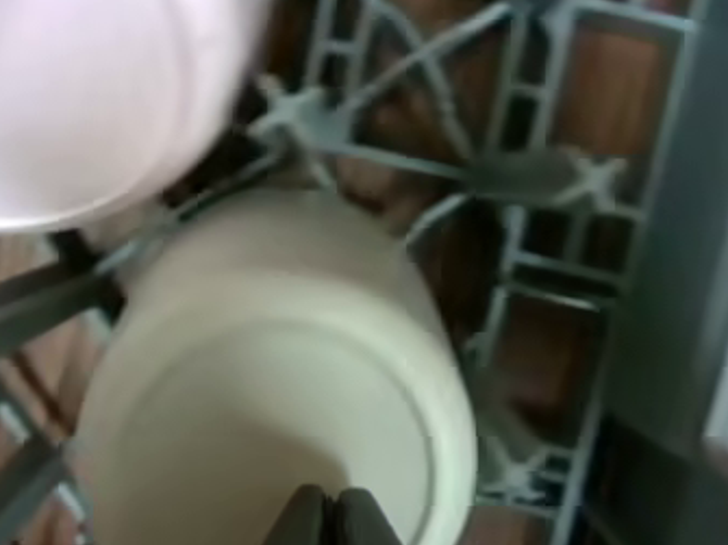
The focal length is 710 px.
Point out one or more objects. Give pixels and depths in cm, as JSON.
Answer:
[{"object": "small white cup", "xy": [272, 402], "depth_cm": 10.2}]

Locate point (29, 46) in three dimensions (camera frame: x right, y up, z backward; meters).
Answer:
(-0.052, 0.035, -0.106)

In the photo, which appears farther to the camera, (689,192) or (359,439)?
(689,192)

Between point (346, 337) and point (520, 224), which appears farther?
point (520, 224)

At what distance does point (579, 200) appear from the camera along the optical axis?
0.131 meters

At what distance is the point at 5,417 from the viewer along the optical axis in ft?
0.654

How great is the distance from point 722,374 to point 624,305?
0.050 metres

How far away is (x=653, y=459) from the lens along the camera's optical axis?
18.5cm

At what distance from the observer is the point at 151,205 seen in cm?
19.4

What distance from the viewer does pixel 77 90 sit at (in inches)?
4.44

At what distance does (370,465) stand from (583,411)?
129mm

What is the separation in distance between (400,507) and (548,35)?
0.150 meters

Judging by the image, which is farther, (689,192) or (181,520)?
(689,192)

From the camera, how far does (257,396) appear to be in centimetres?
10.2

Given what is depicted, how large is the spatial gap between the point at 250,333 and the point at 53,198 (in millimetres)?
56

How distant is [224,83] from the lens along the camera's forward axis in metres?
0.117

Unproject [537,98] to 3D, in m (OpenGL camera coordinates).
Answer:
(0.050, 0.050, -0.205)

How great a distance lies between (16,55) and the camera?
0.107 meters
